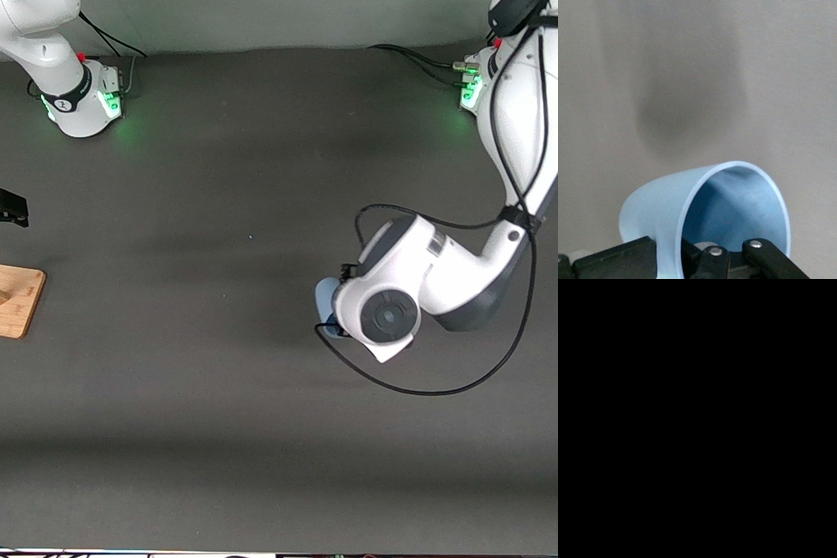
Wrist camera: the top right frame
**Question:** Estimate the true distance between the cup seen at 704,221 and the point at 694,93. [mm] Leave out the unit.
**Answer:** 133

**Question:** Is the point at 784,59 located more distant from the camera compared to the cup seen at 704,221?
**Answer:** Yes.

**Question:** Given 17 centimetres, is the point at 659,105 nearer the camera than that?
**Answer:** No.

